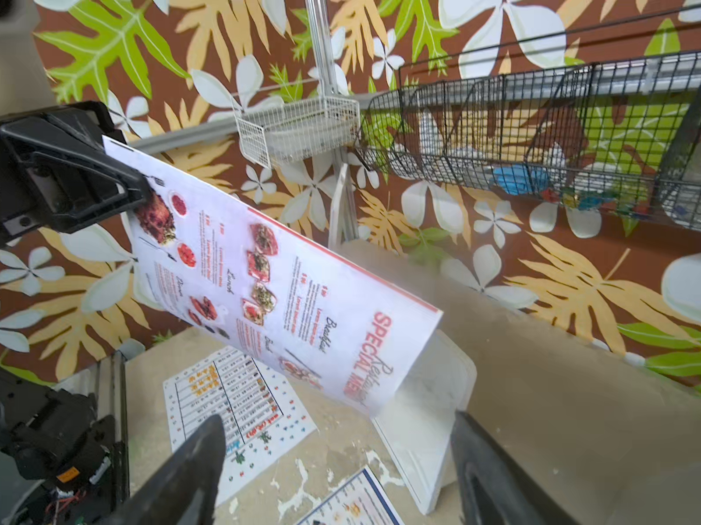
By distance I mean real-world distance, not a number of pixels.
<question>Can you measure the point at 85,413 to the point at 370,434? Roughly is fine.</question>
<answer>About 43 centimeters</answer>
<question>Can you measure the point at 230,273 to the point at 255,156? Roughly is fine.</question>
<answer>About 58 centimeters</answer>
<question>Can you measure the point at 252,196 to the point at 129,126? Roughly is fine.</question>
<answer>About 30 centimeters</answer>
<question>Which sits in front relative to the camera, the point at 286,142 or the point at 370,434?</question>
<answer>The point at 370,434</answer>
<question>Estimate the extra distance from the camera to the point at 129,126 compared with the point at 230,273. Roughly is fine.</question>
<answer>About 40 centimeters</answer>
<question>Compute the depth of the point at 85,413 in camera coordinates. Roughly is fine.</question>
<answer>About 42 centimeters</answer>
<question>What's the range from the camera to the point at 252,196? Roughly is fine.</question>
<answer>About 80 centimeters</answer>
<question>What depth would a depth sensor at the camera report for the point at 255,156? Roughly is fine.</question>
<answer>About 69 centimeters</answer>
